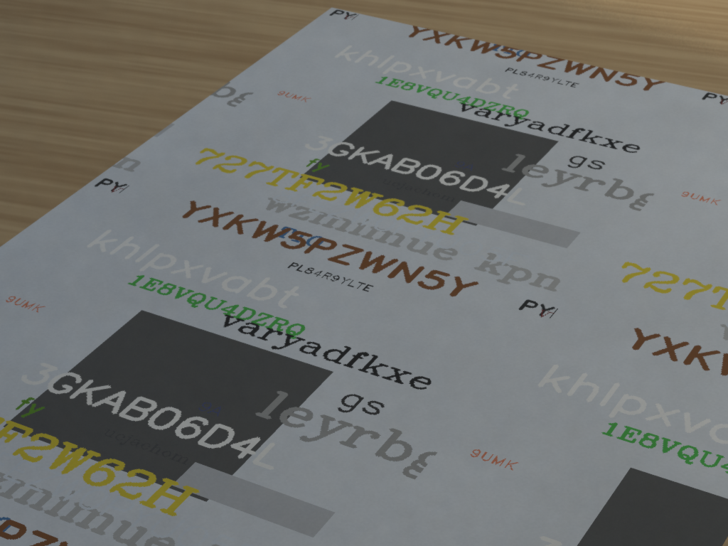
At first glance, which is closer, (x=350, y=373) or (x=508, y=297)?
(x=350, y=373)

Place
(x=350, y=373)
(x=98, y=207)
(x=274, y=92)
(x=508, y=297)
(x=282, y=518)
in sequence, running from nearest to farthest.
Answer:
(x=282, y=518)
(x=350, y=373)
(x=508, y=297)
(x=98, y=207)
(x=274, y=92)

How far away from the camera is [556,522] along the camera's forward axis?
14.90 inches

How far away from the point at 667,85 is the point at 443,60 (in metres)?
0.072

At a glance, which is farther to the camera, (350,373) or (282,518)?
(350,373)

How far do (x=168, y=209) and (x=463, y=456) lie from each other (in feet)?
0.440

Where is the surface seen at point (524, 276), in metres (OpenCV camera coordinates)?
(0.042, 0.001, 0.461)

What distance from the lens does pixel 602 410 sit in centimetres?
41.2

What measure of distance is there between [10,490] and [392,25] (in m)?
0.257

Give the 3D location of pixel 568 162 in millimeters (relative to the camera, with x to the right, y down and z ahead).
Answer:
(59, -32, 512)

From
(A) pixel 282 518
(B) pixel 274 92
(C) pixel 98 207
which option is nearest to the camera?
(A) pixel 282 518

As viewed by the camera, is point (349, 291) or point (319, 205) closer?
point (349, 291)

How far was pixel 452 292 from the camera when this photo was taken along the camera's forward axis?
45.5cm

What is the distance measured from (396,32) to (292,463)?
0.751 feet

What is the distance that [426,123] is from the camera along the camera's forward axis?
1.749ft

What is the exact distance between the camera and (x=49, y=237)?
18.87 inches

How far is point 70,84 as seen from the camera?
0.558 m

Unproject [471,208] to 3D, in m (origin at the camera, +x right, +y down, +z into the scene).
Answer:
(0.030, -0.018, 0.490)

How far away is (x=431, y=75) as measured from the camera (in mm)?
561

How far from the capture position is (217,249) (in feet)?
1.554

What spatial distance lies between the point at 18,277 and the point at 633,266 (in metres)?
0.161

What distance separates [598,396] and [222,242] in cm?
11.7

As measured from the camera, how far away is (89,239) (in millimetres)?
479
